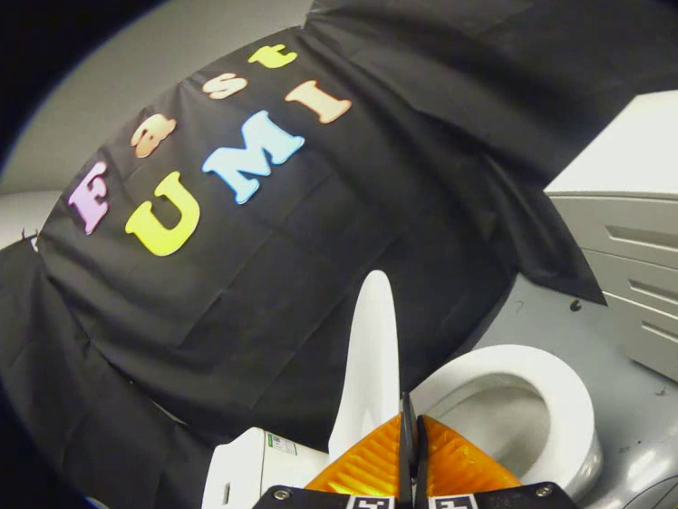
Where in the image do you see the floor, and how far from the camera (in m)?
(645, 426), 0.268 m

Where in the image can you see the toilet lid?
(369, 362)

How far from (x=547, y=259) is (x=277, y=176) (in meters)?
1.147

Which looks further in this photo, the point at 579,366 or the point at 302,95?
the point at 302,95

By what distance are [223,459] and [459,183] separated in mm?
1304

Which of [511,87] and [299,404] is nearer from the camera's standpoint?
[511,87]

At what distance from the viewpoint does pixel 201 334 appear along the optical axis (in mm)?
1026

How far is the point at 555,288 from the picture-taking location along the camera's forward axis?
0.916 metres

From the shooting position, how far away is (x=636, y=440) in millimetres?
263

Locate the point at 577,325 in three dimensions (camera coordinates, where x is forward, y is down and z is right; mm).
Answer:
(698, 244, 753)

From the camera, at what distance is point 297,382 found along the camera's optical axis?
3.400ft

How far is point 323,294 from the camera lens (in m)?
1.101

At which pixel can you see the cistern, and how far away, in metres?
(242, 481), 0.334 metres

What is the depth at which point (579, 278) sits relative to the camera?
2.669 ft

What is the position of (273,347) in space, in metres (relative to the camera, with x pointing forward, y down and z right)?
(1.052, 0.381, -0.262)

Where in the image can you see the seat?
(555,389)

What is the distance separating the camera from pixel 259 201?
3.697ft

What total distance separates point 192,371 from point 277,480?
0.787 metres

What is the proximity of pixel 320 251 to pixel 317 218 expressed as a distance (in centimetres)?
14.8

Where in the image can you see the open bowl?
(496, 416)

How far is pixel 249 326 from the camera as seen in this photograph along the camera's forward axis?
105.6 cm

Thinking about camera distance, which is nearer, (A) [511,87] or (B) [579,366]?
(B) [579,366]
